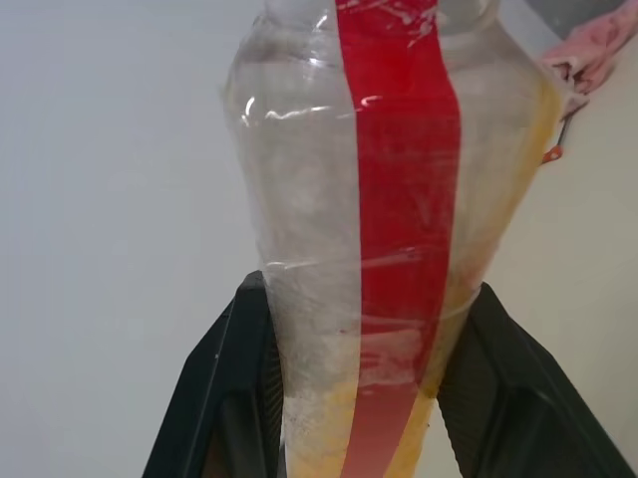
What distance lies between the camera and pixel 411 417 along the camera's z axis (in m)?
0.08

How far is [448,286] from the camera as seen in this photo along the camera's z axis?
64 mm

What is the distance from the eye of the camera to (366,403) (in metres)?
0.07

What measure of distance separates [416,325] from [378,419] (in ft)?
0.09

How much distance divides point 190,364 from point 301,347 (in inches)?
0.76

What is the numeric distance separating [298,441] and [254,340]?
0.04 metres

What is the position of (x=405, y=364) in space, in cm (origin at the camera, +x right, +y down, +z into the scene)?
(1.5, 2.2, 6.9)

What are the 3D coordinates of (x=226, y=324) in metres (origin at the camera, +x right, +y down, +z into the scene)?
(-0.016, 0.014, 0.067)

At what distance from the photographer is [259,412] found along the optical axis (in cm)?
6.2

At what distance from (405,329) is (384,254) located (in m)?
0.01

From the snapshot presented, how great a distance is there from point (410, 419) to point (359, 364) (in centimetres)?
2.1

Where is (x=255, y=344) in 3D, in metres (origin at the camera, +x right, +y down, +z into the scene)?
(-0.010, 0.016, 0.062)

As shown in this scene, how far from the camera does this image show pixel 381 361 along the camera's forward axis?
0.226 ft

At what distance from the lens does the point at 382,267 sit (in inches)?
2.39

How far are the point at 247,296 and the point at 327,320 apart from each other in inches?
0.61

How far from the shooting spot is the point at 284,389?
3.08 inches

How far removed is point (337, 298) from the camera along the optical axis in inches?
2.54

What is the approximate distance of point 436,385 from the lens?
75 mm
